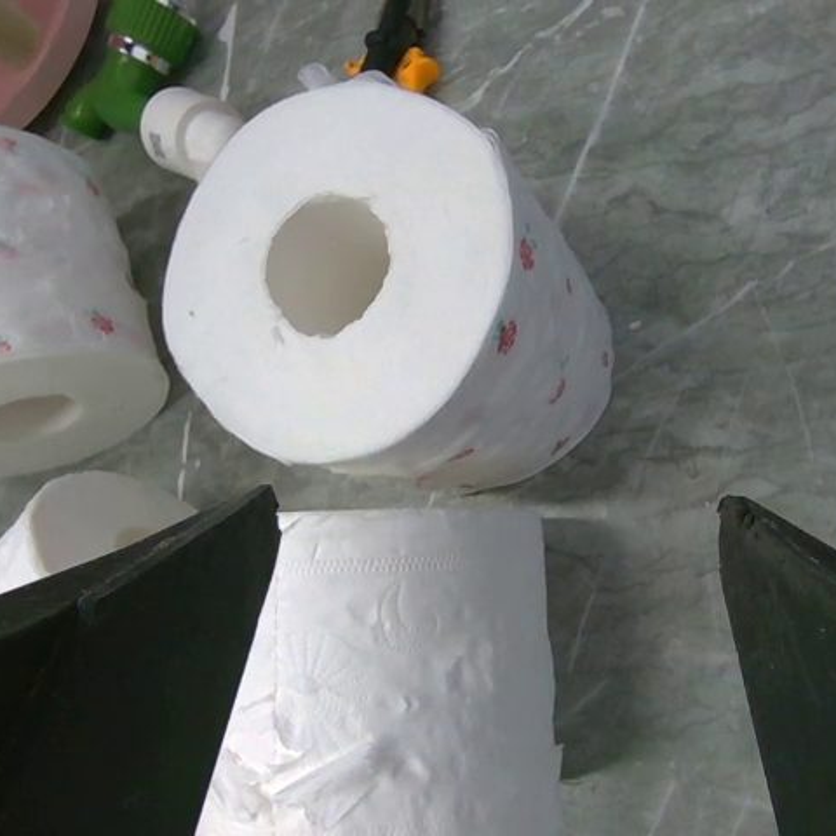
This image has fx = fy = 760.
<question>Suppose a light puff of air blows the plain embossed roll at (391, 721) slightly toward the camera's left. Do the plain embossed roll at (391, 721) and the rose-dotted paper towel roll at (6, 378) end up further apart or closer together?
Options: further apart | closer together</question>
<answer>closer together</answer>
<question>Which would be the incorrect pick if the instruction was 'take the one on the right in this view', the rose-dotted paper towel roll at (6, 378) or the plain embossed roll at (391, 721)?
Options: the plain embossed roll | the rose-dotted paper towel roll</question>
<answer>the rose-dotted paper towel roll</answer>
